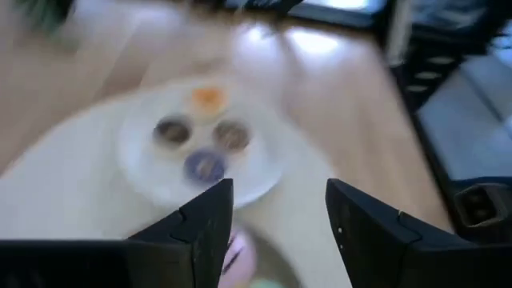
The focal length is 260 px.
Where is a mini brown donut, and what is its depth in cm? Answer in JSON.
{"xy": [232, 137], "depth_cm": 31.2}
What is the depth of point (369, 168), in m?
0.346
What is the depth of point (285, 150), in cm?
30.6
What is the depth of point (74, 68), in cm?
36.3
